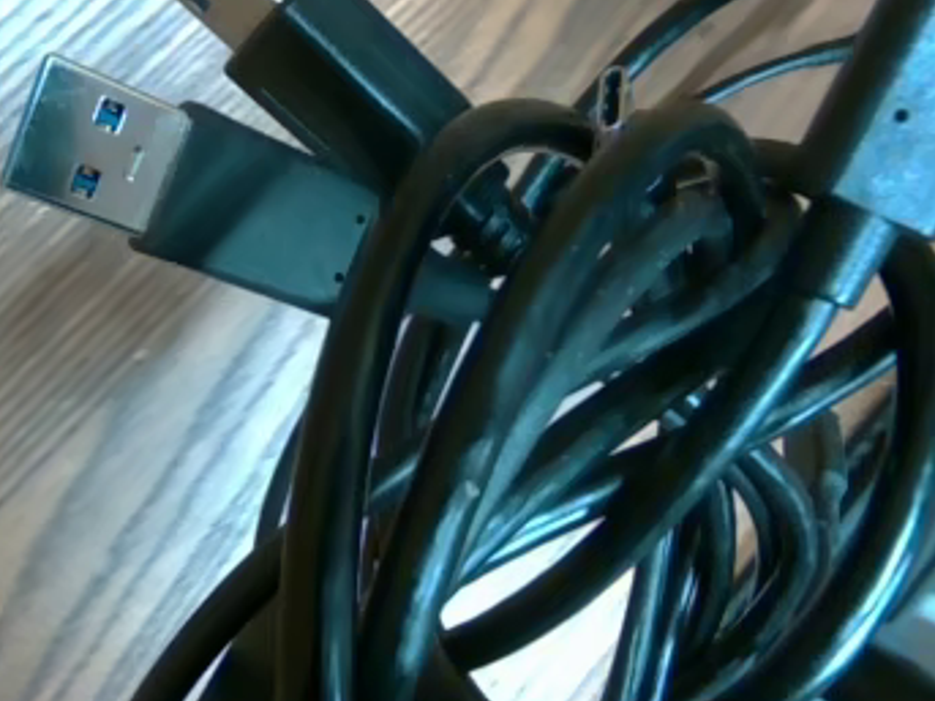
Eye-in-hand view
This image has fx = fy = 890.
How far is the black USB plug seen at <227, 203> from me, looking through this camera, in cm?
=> Approx. 8.1 cm
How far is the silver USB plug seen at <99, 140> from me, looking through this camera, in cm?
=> Approx. 7.5 cm
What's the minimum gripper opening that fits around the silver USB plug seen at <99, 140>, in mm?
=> Approx. 12 mm
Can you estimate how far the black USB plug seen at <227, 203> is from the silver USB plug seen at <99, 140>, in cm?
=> Approx. 1.2 cm
